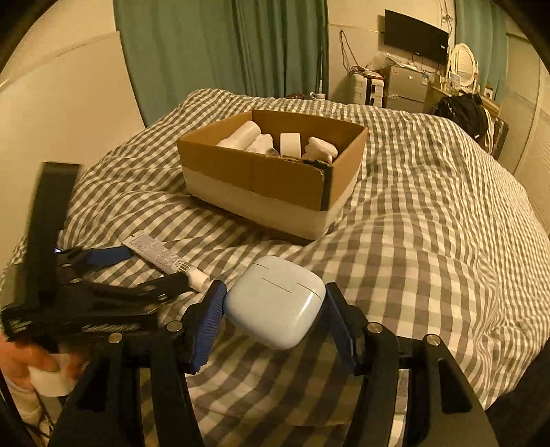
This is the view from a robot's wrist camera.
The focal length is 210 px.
### what is distance of pixel (249, 64) to the camera
Roughly is fine. Write numbers in words.
One hundred seventy-four centimetres

### am i right that pixel (407, 187) is further from camera than pixel (417, 380)
Yes

### i need the depth for pixel (291, 321)
Roughly is fine. Write numbers in words.
Nine centimetres

### What's the distance from my viewpoint to pixel (191, 218)? Roughly is fine. Write numbers in words.
Twenty-seven centimetres

### Pixel (294, 138): more than 60 centimetres from the lens or not?
No

### what is distance between pixel (407, 187) and pixel (294, 138)
Roughly is fine. Write numbers in words.
Eighteen centimetres

### i need the depth for pixel (281, 394)
Roughly is fine. Write numbers in words.
Nine centimetres

### Calculate the distance from pixel (281, 394) to pixel (249, 64). Roughly is fine. Write numbers in words.
Two hundred fifty centimetres

